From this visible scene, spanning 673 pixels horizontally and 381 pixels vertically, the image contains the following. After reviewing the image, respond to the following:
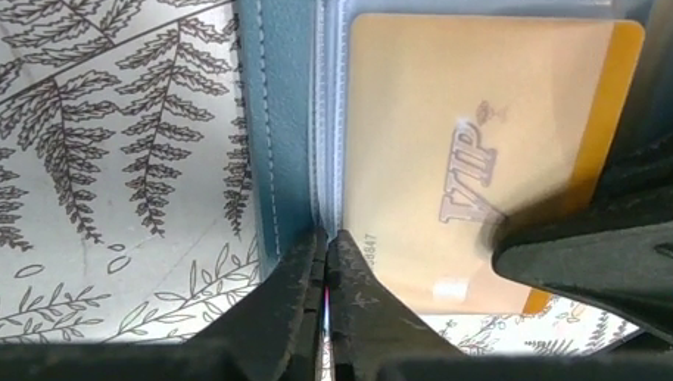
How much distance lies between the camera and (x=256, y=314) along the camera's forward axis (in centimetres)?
9.1

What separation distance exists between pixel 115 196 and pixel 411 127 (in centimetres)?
6.1

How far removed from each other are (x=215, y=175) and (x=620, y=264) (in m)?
0.088

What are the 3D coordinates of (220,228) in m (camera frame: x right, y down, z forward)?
(-0.025, 0.008, 0.138)

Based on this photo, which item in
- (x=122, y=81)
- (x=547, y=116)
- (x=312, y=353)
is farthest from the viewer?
(x=547, y=116)

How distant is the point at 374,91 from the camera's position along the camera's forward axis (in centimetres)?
12.6

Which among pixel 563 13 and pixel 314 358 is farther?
pixel 563 13

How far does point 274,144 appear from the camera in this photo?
0.130m

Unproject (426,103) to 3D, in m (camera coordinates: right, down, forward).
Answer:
(0.018, -0.018, 0.130)

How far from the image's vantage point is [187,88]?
117mm

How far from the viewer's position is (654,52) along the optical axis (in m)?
0.133

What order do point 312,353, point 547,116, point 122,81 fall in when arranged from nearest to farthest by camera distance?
point 312,353, point 122,81, point 547,116

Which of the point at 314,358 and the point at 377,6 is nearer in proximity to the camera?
the point at 314,358

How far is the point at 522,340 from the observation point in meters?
0.242

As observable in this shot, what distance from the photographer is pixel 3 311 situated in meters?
0.122

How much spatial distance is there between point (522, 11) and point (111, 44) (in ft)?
0.254

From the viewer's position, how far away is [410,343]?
0.082 m

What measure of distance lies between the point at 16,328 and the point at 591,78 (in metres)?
0.126

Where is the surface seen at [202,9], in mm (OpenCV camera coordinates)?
(-24, -32, 110)

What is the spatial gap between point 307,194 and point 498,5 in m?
0.056

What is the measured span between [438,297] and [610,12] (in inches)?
3.21

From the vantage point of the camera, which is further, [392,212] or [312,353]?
[392,212]

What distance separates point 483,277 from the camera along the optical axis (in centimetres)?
16.4
